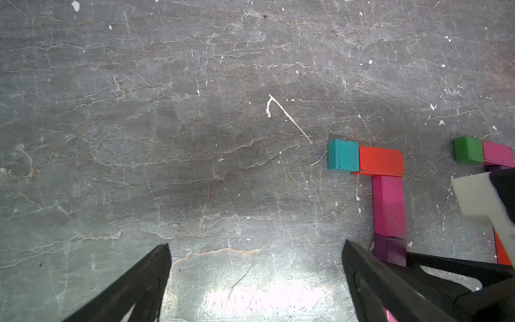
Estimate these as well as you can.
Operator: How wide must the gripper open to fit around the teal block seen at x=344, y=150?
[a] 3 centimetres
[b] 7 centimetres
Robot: [a] 3 centimetres
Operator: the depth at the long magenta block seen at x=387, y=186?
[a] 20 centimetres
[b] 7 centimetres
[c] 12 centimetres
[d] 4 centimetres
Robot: [a] 20 centimetres
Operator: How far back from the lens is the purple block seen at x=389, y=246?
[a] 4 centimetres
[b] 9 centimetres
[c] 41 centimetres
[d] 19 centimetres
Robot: [d] 19 centimetres
